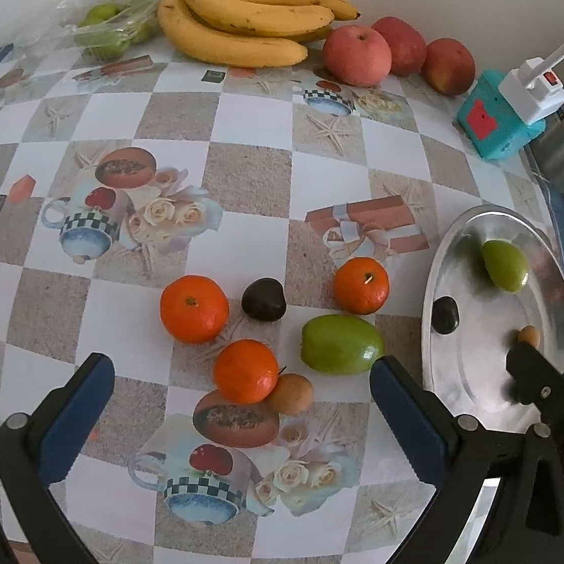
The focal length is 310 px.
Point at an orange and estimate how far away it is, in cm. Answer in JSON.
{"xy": [193, 306], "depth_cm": 16.7}
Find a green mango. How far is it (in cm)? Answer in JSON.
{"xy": [341, 345], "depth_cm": 16.5}
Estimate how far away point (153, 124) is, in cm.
24.5
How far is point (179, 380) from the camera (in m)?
0.18
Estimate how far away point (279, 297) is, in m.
0.19
